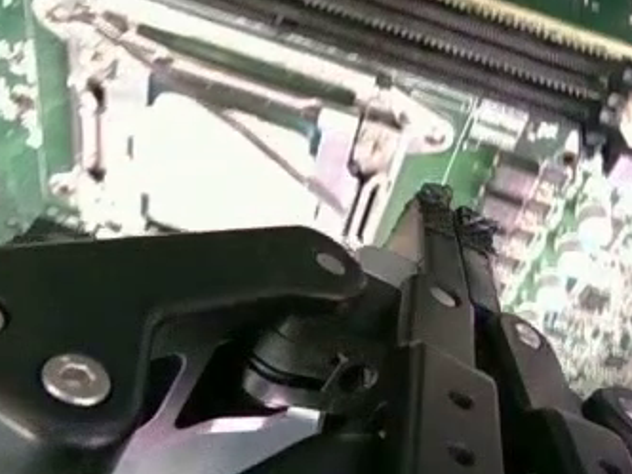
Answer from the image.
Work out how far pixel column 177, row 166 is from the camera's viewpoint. About 199mm.
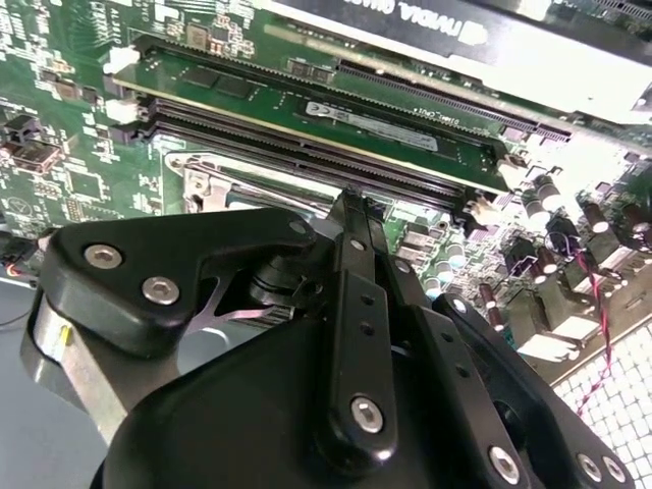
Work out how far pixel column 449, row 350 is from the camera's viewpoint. About 86mm.
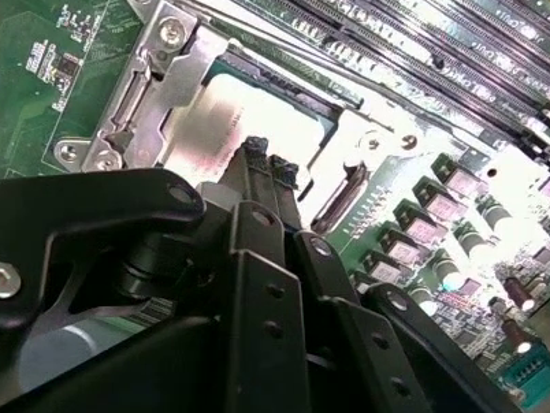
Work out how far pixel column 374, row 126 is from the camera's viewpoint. About 170mm.
